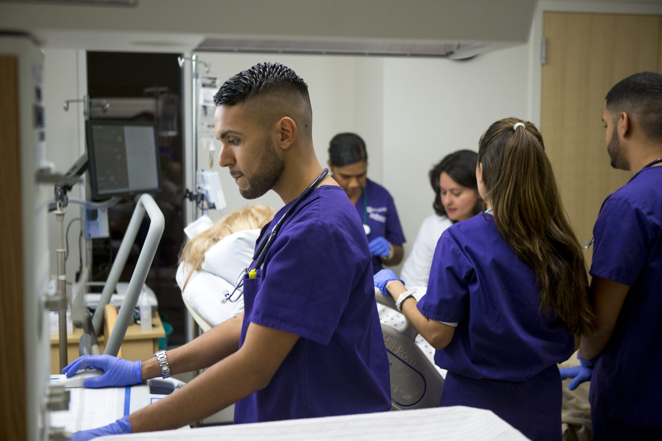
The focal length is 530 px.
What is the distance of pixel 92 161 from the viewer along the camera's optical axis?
7.71 feet

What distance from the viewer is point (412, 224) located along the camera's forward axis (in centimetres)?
347

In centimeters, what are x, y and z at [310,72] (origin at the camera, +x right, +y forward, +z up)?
(-14, 375, 105)

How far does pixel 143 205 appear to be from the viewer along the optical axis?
1646 mm

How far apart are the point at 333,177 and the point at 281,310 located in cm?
237

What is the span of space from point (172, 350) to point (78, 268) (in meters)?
2.18

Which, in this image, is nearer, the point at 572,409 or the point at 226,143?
the point at 226,143

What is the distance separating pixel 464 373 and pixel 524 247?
0.38 meters

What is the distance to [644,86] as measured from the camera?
1571 mm

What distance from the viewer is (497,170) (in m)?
1.41

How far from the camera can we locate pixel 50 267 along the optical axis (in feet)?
8.54

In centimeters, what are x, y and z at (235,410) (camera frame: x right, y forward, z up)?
(-21, 119, -43)

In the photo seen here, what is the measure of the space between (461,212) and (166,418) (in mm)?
1942

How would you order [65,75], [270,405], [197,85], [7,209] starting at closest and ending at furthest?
[7,209] → [270,405] → [197,85] → [65,75]

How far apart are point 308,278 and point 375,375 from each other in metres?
0.34

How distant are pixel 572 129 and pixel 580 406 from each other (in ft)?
5.59

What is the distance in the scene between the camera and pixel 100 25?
1.99 feet

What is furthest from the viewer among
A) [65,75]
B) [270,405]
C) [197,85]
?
[65,75]

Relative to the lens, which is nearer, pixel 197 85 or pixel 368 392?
pixel 368 392

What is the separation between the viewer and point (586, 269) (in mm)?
1501

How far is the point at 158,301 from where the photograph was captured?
379 centimetres

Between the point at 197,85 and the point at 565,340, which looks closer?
the point at 565,340

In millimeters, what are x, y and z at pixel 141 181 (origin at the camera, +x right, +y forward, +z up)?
(-946, 2641, 195)
